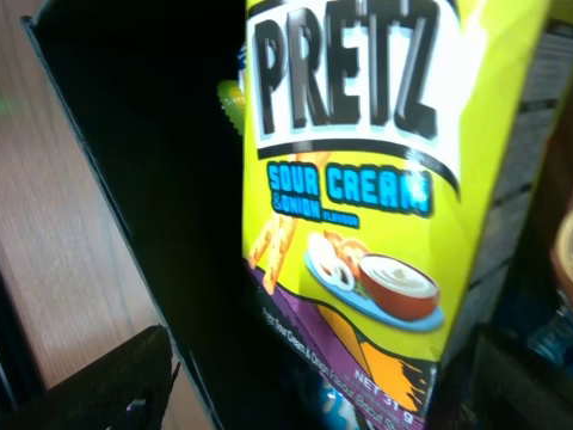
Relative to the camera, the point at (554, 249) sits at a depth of 81 millimeters.
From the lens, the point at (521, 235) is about 85 millimeters away.
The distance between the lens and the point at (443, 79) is 64 millimeters.
